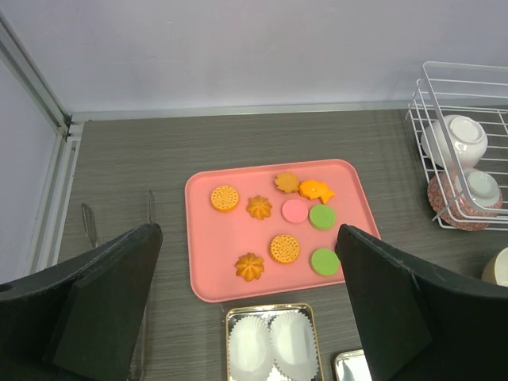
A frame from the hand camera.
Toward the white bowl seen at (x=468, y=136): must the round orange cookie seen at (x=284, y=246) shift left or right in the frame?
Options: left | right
right
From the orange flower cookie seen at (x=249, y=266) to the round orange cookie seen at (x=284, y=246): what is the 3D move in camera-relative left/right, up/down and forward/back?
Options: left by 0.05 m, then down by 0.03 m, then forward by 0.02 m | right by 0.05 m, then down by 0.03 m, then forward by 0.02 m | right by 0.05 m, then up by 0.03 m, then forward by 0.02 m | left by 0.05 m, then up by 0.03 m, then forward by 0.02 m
right by 0.05 m, then up by 0.03 m, then forward by 0.02 m
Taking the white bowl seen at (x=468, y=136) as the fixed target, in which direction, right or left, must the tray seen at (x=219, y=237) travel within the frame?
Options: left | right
right
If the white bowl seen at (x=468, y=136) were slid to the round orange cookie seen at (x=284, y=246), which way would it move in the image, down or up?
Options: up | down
down
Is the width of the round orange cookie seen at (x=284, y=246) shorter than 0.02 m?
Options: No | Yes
No
